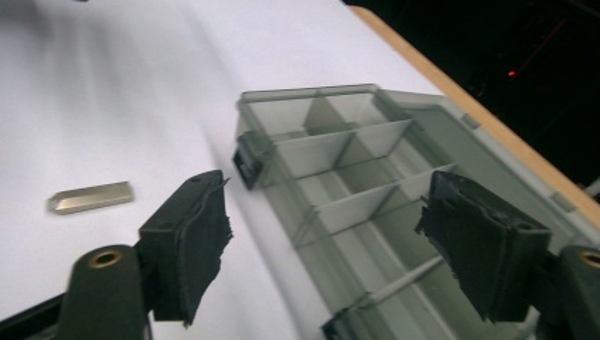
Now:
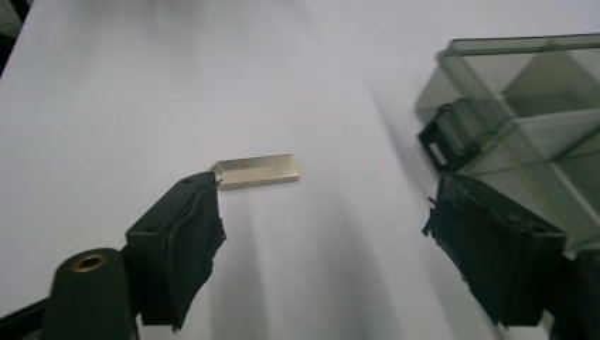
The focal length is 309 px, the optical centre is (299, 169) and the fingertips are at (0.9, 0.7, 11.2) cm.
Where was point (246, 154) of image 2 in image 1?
[86, 184]
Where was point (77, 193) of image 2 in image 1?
out of view
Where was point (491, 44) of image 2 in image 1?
[274, 94]
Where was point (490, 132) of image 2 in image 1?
[264, 153]
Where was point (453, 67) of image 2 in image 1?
[245, 110]
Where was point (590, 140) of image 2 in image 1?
[346, 154]
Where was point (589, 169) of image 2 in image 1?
[359, 175]
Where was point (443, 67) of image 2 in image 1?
[241, 110]
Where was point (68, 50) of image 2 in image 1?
out of view
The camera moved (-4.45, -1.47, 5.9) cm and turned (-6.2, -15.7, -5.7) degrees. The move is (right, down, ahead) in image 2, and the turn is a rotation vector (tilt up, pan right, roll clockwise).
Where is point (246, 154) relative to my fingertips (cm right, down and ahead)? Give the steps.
Match in image 1: (86, 184)
Lens distortion: small
Without the rotation = (86, 184) rotated by (6.2, 15.7, 5.7) degrees = (194, 136)
Parallax in x = 194 - 246 = -52 px
Pixels from centre = 194 - 299 = -105 px
Depth = (focal length * move right - pixels from centre * move ahead) / parallax = (309 * (-4.45) - (-105) * 5.9) / (-52) = (-1375.05 - (-619.5)) / (-52) = -755.55 / (-52) = 14.5 cm
Right of the camera = (x - centre x) * depth / focal length = (246 - 299) * 14.5 / 309 = -2.5 cm
Down from the camera = (y - centre y) * depth / focal length = (154 - 169) * 14.5 / 309 = -0.7 cm
From the fingertips = (right, down, depth) - fingertips = (-2.5, -0.7, 14.5) - (0.9, 0.7, 11.2) = (-3.4, -1.4, 3.3) cm
Between the fingers? no
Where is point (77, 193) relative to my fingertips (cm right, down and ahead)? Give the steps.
Match in image 1: out of view, so can't triangulate
Depth: about 12.3 cm
Right of the camera = (x - centre x) * depth / focal length = (77 - 299) * 12.3 / 309 = -8.8 cm
Down from the camera = (y - centre y) * depth / focal length = (193 - 169) * 12.3 / 309 = 1.0 cm
From the fingertips = (right, down, depth) - fingertips = (-8.8, 1.0, 12.3) - (0.9, 0.7, 11.2) = (-9.7, 0.3, 1.1) cm
Between the fingers? no
